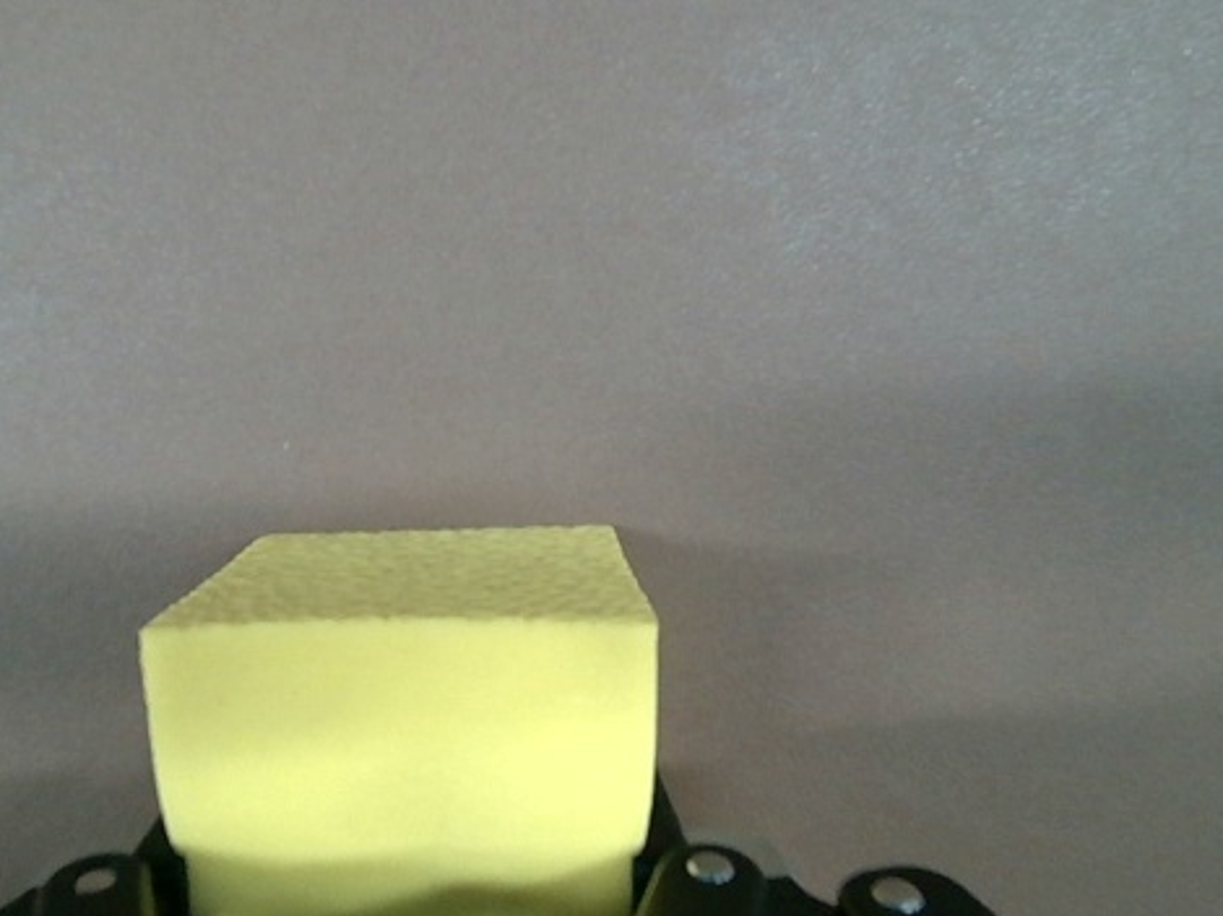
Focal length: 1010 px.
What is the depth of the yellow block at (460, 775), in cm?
11.4
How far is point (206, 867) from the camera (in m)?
0.12
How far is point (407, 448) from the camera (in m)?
0.17
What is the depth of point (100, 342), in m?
0.18
